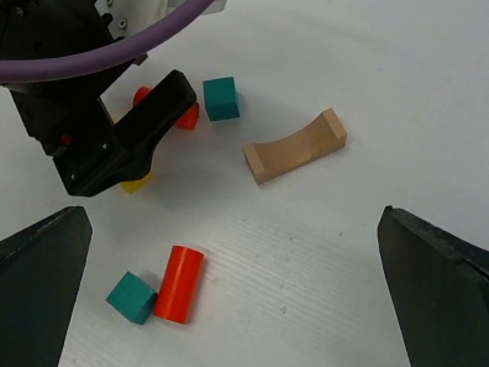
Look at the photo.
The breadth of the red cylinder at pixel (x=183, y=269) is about 0.9 inches.
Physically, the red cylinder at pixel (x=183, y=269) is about 1.9 inches in length.
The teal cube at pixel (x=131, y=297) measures 1.2 inches across.
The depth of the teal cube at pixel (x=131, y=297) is 12.9 inches.
